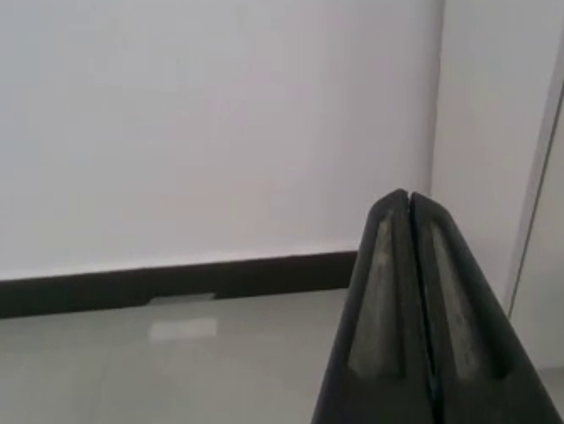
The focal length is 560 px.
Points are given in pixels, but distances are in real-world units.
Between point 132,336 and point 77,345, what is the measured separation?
0.181ft

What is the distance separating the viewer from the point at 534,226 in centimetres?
30.6

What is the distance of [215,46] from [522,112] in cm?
27.0

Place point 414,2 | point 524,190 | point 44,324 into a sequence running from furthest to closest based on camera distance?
point 44,324
point 414,2
point 524,190

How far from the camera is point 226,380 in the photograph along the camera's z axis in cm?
54.4

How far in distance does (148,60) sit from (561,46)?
0.335m

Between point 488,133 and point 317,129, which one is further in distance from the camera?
point 317,129

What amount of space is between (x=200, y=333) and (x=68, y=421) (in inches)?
5.64

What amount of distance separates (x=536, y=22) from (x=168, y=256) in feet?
1.461

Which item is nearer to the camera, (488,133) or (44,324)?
(488,133)

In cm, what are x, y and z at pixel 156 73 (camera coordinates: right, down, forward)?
(-10.1, -11.4, 48.2)

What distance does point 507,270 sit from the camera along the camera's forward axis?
329mm

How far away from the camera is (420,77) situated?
484 millimetres

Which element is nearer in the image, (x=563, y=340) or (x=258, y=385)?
(x=563, y=340)

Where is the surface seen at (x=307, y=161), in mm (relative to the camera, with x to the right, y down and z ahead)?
(26, -48, 540)

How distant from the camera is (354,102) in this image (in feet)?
1.642

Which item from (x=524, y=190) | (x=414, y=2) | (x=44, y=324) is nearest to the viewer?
(x=524, y=190)

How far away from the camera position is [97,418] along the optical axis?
52.8 centimetres

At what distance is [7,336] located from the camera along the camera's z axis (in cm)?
62.0

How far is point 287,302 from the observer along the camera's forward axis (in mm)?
616

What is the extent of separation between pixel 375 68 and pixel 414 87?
0.041m

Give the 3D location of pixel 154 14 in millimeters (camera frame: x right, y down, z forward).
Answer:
(-96, -152, 453)

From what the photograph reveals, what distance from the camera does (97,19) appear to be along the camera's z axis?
0.455 m
